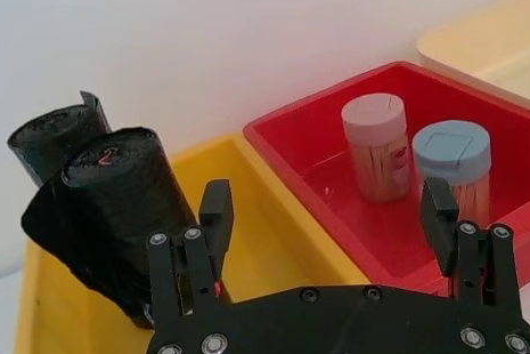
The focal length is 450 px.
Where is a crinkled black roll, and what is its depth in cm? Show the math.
Pixel: (56, 134)
Edges: (21, 163), (99, 101)
Size in the image = √((99 - 21)² + (163 - 101)²) = 100 px
Real size ≈ 5.3 cm
Depth = focal length · real size / size in the image = 450 · 5.3 / 100 = 23.9 cm
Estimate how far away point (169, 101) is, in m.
0.415
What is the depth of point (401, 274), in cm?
32.4
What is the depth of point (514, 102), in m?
0.352
